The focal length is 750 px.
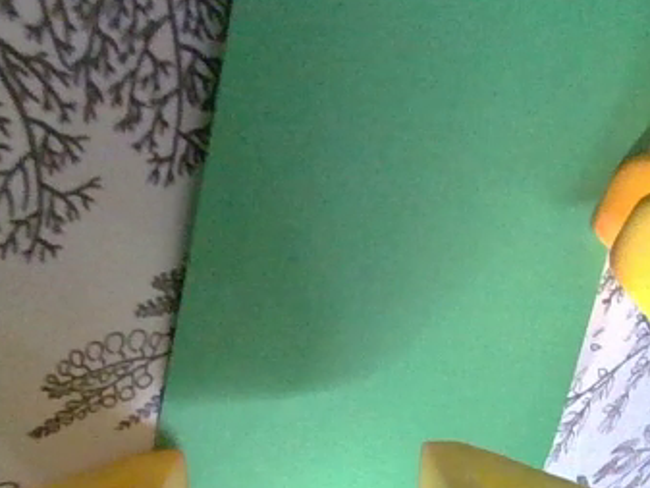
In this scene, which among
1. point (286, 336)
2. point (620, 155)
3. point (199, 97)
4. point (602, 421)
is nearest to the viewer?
point (199, 97)

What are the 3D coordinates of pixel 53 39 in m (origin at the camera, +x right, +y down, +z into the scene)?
(-0.022, -0.017, 0.060)

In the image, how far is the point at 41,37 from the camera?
5.9 cm

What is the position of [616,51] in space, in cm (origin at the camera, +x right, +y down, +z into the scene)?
(4.5, -3.0, 11.7)

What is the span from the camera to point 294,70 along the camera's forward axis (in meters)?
0.08

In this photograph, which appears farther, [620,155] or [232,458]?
[620,155]

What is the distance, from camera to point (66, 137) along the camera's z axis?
65 mm

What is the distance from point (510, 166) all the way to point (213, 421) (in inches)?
2.20

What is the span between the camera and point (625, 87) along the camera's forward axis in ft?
0.41

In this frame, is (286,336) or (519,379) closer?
(286,336)

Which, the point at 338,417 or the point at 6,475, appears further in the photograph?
the point at 338,417

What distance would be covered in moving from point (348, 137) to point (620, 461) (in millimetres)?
174

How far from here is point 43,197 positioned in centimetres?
6.6

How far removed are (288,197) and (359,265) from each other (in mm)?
18

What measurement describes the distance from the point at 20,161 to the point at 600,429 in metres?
0.17

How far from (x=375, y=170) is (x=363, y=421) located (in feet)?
0.14

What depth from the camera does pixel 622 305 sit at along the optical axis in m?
0.17

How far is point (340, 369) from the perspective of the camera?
107mm

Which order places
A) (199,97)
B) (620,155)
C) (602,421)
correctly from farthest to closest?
(602,421) → (620,155) → (199,97)

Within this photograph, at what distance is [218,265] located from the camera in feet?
0.27

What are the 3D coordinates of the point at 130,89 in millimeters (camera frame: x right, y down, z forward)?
(-18, -14, 66)

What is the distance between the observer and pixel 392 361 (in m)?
0.12

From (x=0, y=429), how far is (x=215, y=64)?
1.65 inches
